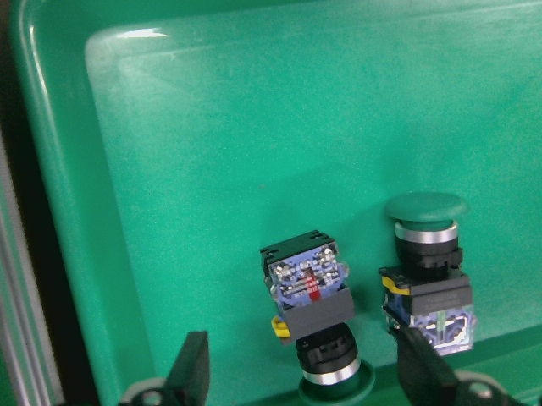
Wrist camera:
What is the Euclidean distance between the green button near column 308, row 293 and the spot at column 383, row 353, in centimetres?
Around 7.9 centimetres
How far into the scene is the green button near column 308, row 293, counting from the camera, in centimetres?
Around 18.0 centimetres
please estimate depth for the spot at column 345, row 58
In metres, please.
Around 0.197 metres
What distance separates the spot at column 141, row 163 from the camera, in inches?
Around 7.5 inches
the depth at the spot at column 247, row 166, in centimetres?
Around 19.7 centimetres
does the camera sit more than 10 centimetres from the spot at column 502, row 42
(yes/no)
Yes
